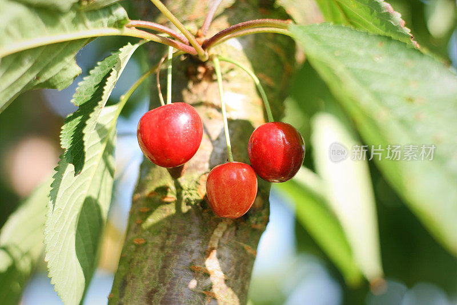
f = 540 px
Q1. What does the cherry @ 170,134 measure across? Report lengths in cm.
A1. 2 cm.

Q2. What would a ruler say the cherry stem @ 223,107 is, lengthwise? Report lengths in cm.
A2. 4 cm.

